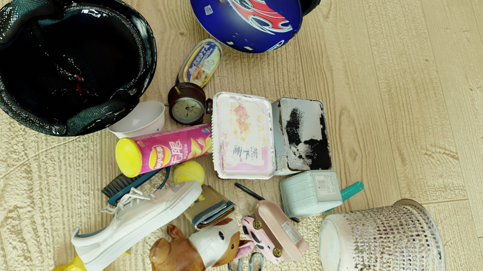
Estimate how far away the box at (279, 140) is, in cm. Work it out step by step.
Opposite edges: (211, 137), (328, 137)
True size parallel to the image plane ~ 26.8 cm
Size in pixels = 328 - 211 = 117 px
Focal length ~ 350 px
Depth = focal length * true size / size in pixels = 350 * 26.8 / 117 = 80.2 cm
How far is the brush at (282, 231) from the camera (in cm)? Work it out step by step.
Opposite edges: (259, 200), (301, 259)
True size parallel to the image plane ~ 15.6 cm
Size in pixels = sqrt((301 - 259)**2 + (259 - 200)**2) = 72 px
Depth = focal length * true size / size in pixels = 350 * 15.6 / 72 = 75.8 cm
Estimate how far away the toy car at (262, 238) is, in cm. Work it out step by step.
Opposite edges: (243, 216), (277, 263)
True size parallel to the image plane ~ 12.4 cm
Size in pixels = sqrt((277 - 243)**2 + (263 - 216)**2) = 58 px
Depth = focal length * true size / size in pixels = 350 * 12.4 / 58 = 74.8 cm
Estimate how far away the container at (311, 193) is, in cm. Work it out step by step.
Opposite edges: (281, 200), (339, 186)
True size parallel to the image plane ~ 13.1 cm
Size in pixels = sqrt((339 - 281)**2 + (200 - 186)**2) = 60 px
Depth = focal length * true size / size in pixels = 350 * 13.1 / 60 = 76.4 cm
